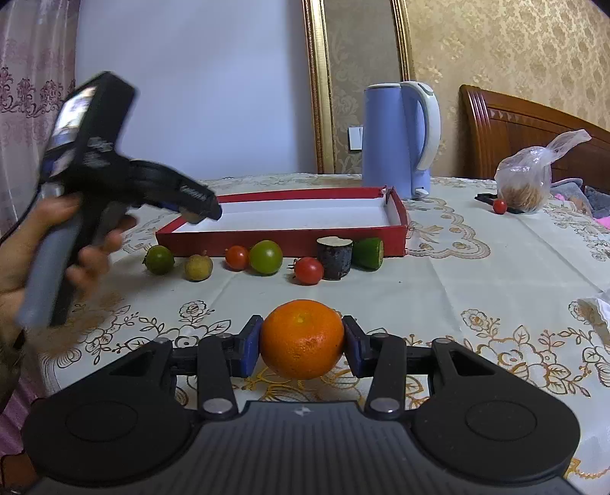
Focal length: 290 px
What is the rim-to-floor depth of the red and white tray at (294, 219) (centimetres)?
~3.2 cm.
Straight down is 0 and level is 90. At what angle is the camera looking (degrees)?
~66°.
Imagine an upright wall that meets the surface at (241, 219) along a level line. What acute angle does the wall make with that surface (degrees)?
~90°.
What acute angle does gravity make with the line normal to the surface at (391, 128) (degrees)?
~84°.
